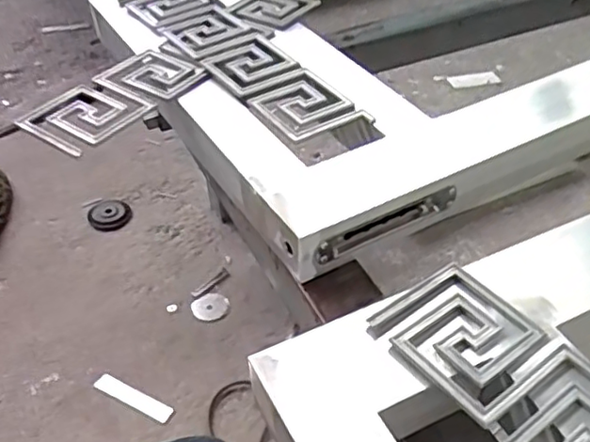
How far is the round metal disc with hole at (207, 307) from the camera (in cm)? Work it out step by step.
Opposite edges: (190, 307), (230, 307)
Physical span ≈ 8.0 cm
Span in the image = 230 - 190 = 40 px
Focal length ≈ 630 px
Distance from the camera = focal length · physical span / span in the image = 630 · 8.0 / 40 = 126.0 cm
